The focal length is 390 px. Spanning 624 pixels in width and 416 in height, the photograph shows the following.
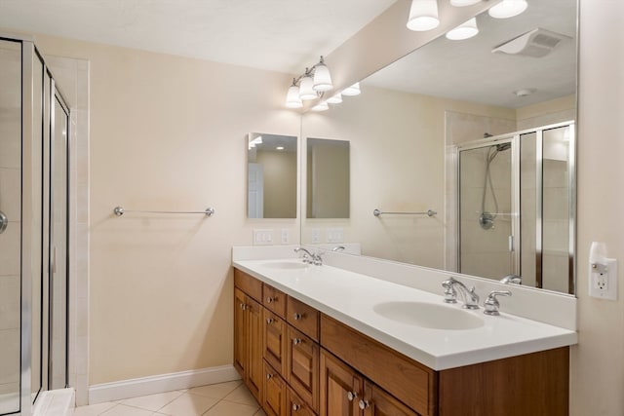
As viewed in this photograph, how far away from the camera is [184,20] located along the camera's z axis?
221cm

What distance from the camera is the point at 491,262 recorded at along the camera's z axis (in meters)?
1.52

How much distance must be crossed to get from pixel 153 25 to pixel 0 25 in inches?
34.3

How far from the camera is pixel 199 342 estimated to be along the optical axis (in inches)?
108

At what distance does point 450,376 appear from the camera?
1009 millimetres

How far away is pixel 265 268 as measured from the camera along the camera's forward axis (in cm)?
255

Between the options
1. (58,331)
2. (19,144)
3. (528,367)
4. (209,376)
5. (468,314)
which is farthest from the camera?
(209,376)

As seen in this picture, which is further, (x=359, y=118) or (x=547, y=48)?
(x=359, y=118)

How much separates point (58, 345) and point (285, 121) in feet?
6.74

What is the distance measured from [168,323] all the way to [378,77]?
2083mm

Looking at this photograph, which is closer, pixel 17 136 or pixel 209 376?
pixel 17 136

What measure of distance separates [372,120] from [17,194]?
1.83 m

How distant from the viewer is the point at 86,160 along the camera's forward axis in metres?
2.46

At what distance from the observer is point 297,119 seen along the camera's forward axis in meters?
3.05

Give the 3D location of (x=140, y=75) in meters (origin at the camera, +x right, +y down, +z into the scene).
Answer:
(-1.13, -0.88, 2.61)

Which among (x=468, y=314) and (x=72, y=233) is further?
(x=72, y=233)

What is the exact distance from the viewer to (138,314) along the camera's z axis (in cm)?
259

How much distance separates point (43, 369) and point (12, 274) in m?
0.56

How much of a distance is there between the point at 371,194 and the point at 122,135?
5.40 feet

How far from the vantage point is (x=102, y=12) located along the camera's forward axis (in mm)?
2119

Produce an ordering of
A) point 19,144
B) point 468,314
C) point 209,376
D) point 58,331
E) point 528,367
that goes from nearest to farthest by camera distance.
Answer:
1. point 528,367
2. point 468,314
3. point 19,144
4. point 58,331
5. point 209,376

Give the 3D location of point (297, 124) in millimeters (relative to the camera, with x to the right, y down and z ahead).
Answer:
(-110, -650, 3055)

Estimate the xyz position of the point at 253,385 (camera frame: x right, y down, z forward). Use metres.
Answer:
(-0.35, 1.06, 2.36)
